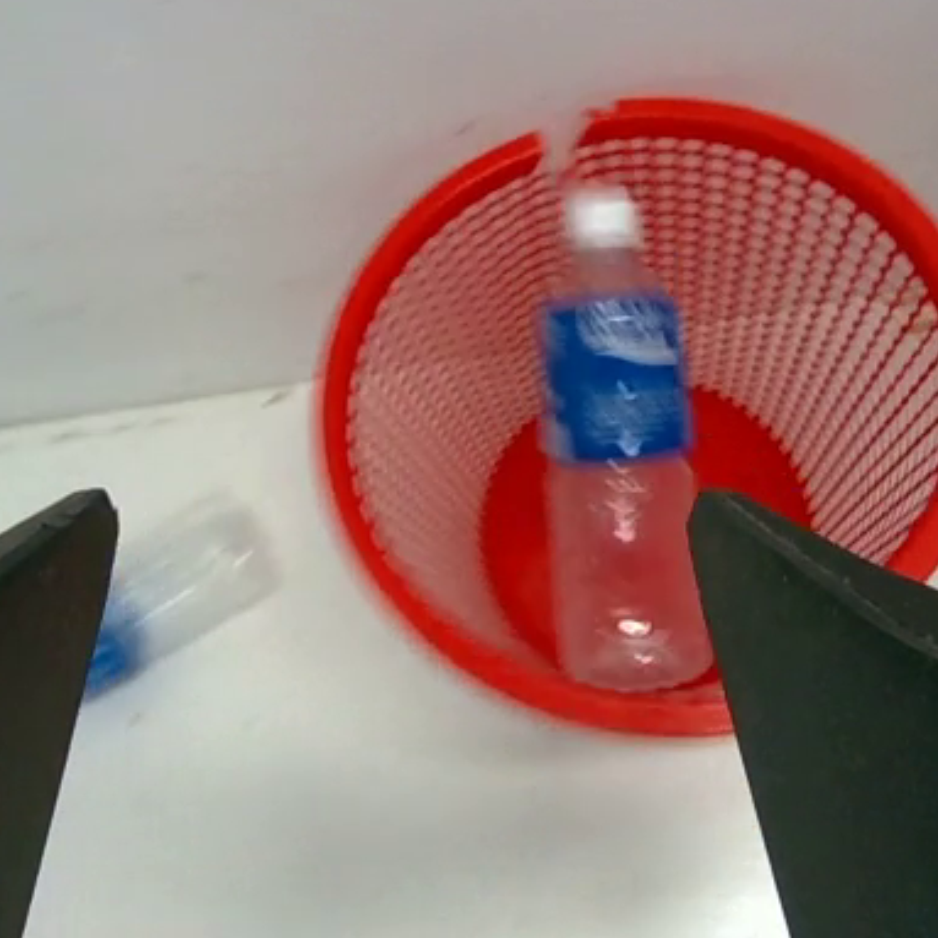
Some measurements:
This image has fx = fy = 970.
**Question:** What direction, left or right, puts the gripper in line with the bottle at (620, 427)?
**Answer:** Right.

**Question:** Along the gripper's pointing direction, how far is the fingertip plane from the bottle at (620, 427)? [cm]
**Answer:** The bottle at (620, 427): 16.6cm.

